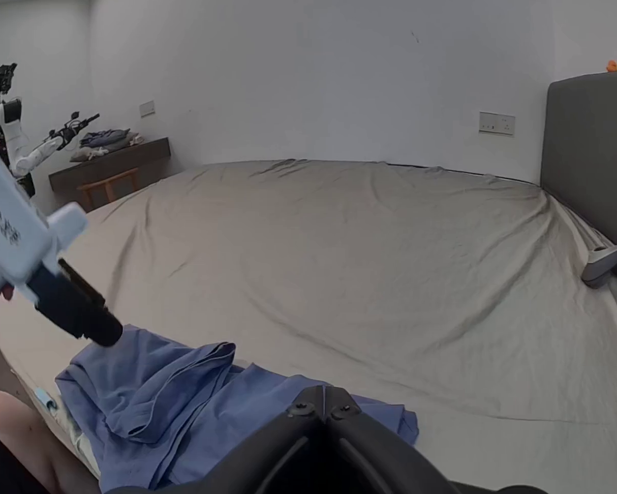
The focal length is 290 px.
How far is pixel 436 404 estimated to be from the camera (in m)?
0.249

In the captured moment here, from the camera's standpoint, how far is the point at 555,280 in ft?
1.331

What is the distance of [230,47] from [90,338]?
170.6 centimetres

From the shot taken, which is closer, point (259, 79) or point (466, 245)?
point (466, 245)

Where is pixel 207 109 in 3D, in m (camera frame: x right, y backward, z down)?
(-0.632, -1.612, -0.861)

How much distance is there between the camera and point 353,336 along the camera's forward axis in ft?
1.171

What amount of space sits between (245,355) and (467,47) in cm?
146.5

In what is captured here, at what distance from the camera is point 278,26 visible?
1245mm

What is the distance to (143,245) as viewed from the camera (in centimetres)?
69.2

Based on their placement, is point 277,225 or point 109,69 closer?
point 277,225

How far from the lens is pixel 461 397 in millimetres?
251

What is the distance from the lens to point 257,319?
40.4 cm

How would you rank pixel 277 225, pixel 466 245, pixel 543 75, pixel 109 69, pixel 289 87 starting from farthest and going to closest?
pixel 109 69, pixel 289 87, pixel 543 75, pixel 277 225, pixel 466 245

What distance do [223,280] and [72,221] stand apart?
0.323 m

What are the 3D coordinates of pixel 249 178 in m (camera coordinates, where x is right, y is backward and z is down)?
(-0.263, -1.247, -0.305)

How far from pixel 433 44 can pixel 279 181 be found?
0.963 m

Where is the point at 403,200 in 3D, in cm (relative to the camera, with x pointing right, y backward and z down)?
(29.0, -84.5, -14.6)

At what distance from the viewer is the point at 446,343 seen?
325 millimetres

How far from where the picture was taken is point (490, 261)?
1.605 ft

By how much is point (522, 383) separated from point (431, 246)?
14.01 inches

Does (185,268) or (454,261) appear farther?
(185,268)

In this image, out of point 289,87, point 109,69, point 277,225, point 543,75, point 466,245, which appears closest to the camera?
point 466,245

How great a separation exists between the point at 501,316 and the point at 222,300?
1.423ft
